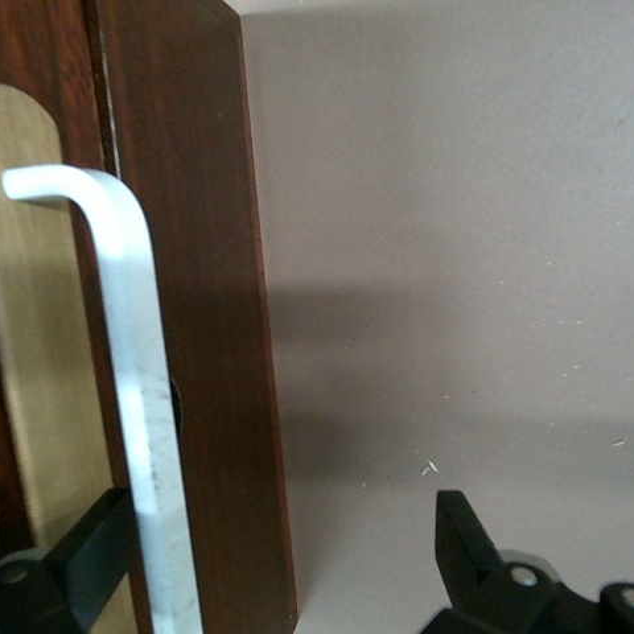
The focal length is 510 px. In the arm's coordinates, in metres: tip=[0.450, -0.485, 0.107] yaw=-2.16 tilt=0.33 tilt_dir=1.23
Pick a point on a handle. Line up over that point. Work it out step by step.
Handle: pixel (111, 210)
Going straight down, the gripper lands at: (366, 404)
Error right in the image ≈ -0.024 m
Error up in the image ≈ 0.096 m
Image right, in the arm's axes = (cos(yaw), sin(yaw)) = (cos(-2.16), sin(-2.16)) = (-0.556, -0.831)
Image up, in the arm's axes = (-sin(yaw), cos(yaw)) = (0.831, -0.556)
Move = error right × image right + error up × image up = -0.024 × (-0.556, -0.831) + 0.096 × (0.831, -0.556) = (0.093, -0.033) m
Target = tip + move = (0.450, -0.485) + (0.093, -0.033) = (0.543, -0.518) m
Distance to move = √(0.093² + (-0.033)²) = 0.099 m
Already lined up (within 0.02 m)? 0.099 ≥ 0.02, so no
